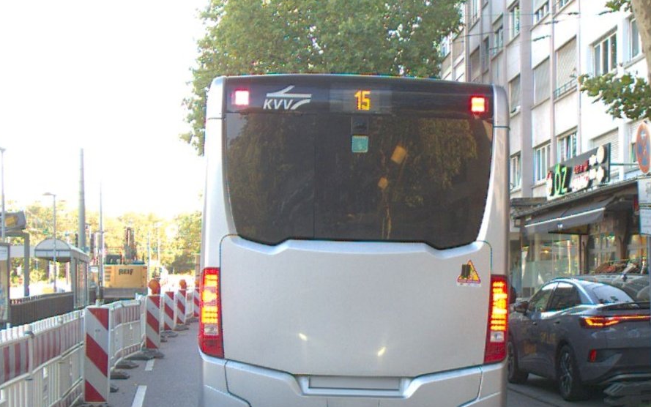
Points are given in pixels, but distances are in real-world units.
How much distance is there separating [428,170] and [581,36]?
97.0ft

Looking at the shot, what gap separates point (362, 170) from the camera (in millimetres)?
9267

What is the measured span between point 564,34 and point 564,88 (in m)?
1.76

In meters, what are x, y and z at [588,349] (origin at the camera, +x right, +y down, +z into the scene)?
(3.35, 1.77, 14.89)

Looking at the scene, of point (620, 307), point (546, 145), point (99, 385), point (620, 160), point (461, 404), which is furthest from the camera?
point (546, 145)

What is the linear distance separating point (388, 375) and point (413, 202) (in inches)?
51.3

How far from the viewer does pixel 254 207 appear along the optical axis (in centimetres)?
923

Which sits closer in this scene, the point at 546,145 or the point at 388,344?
the point at 388,344

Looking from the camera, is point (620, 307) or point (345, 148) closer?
point (345, 148)

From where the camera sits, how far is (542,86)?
43114 mm

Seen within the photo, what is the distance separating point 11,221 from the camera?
34.8 meters

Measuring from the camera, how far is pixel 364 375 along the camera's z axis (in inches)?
360

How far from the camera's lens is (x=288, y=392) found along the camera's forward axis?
29.9 ft

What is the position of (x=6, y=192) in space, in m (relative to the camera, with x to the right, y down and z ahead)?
(-8.02, -0.27, 30.15)

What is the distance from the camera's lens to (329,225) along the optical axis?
30.2ft

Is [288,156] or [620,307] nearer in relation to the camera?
[288,156]

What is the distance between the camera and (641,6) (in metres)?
12.8

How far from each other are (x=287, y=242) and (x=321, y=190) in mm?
474

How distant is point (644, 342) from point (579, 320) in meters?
3.04

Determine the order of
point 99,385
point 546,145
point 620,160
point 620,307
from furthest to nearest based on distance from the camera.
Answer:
point 546,145 > point 620,160 > point 620,307 > point 99,385

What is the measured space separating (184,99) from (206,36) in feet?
20.1

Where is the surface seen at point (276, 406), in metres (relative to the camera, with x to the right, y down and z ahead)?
(-0.38, 1.50, 9.11)

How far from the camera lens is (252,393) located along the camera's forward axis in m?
9.12
